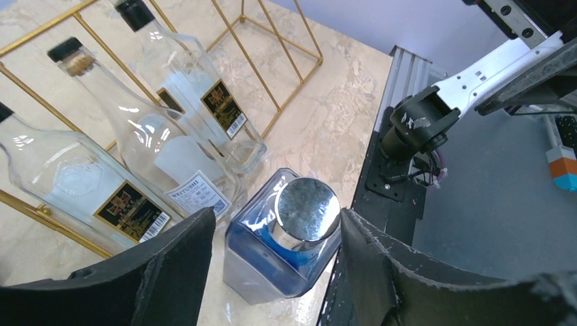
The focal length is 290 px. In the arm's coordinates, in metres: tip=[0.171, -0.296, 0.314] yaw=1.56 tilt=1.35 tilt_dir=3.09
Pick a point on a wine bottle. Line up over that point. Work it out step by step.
Wine bottle: at (175, 67)
Where the gripper would land: (277, 213)
Gap right in the image ~ -0.106 m
Gap up in the image ~ 0.210 m
Image right, in the arm's axes = (cos(yaw), sin(yaw)) = (cos(1.56), sin(1.56)) = (0.011, 1.000)
Image up, in the arm's axes = (-sin(yaw), cos(yaw)) = (-1.000, 0.011)
Move = gap right * image right + gap up * image up = -0.106 * (0.011, 1.000) + 0.210 * (-1.000, 0.011) = (-0.211, -0.104) m
Target = tip + move = (0.171, -0.296) + (-0.211, -0.104) = (-0.040, -0.400) m
Length of the move = sqrt((-0.211)**2 + (-0.104)**2) = 0.235 m
Lined up already (within 0.02 m)? 0.235 >= 0.02, so no
